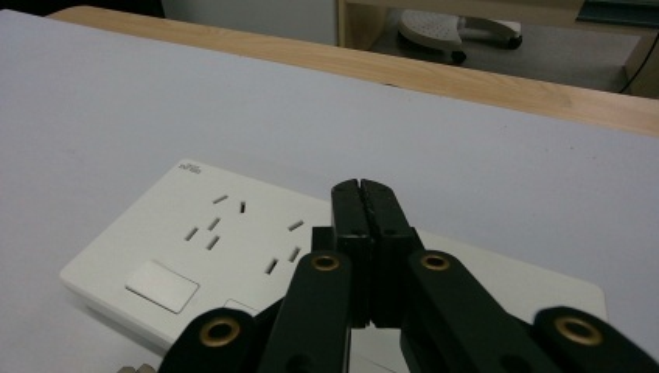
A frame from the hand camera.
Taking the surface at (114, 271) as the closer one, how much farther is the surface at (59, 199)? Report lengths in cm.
Approximately 6 centimeters.

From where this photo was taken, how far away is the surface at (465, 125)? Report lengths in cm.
Approximately 25 centimeters.

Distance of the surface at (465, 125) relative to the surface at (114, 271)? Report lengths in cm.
Approximately 23 centimeters.

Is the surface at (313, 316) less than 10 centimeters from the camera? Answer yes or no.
Yes.

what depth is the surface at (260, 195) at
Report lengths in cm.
Approximately 17 centimeters.

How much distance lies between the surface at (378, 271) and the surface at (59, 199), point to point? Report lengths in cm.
Approximately 22 centimeters.

